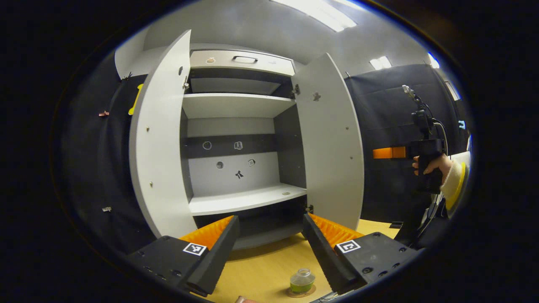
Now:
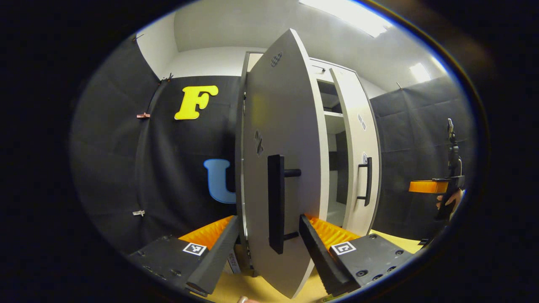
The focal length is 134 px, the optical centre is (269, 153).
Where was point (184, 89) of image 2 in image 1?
[139, 86]
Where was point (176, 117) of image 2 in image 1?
[129, 113]
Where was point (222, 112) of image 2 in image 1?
hidden
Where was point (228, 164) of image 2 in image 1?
hidden
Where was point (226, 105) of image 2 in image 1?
hidden
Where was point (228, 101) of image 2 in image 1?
hidden
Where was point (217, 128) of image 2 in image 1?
hidden
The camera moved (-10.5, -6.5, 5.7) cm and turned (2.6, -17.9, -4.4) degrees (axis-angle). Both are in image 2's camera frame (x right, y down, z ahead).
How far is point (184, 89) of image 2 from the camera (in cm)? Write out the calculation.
Match in image 1: (139, 86)
Lens distortion: too large to triangulate
Estimated depth ≈ 67.0 cm
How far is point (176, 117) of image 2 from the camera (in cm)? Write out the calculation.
Match in image 1: (129, 113)
Lens distortion: too large to triangulate
Estimated depth ≈ 64.3 cm
